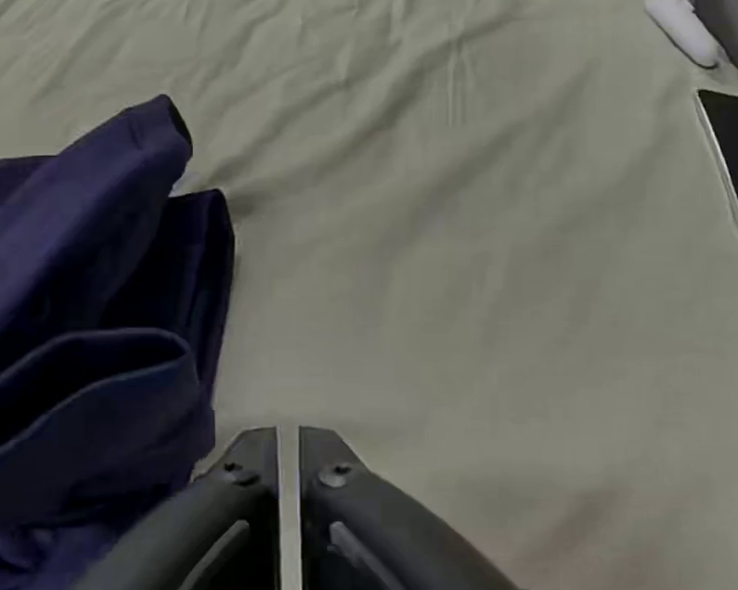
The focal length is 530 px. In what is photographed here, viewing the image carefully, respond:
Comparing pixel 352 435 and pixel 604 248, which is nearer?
pixel 352 435

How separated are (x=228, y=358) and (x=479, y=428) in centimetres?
13.0

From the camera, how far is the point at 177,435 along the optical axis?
8.04 inches

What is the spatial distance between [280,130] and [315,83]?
0.185 feet

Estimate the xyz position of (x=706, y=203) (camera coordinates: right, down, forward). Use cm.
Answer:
(23.3, -5.2, 31.5)

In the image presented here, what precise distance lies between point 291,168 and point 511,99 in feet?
0.567

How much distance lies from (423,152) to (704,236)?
195mm

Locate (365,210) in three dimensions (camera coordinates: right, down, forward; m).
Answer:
(-0.002, -0.051, 0.316)

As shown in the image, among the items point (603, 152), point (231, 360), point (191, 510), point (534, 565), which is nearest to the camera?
point (191, 510)

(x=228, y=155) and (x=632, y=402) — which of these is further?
(x=228, y=155)

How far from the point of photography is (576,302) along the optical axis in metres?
0.282

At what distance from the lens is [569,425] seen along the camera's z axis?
249 mm

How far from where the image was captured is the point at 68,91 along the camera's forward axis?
15.25 inches

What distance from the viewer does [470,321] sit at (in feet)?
0.913

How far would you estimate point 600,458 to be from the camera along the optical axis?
239mm

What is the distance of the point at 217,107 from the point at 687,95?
0.384 metres

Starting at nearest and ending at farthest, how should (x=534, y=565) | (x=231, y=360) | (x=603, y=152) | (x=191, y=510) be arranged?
(x=191, y=510)
(x=534, y=565)
(x=231, y=360)
(x=603, y=152)

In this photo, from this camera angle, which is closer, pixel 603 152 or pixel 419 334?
pixel 419 334

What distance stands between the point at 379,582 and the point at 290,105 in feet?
1.147

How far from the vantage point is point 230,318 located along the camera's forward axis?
280mm

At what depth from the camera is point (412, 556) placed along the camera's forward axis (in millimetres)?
73

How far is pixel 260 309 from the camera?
28.2 centimetres

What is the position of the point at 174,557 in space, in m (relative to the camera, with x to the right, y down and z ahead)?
(-0.027, 0.040, 0.070)
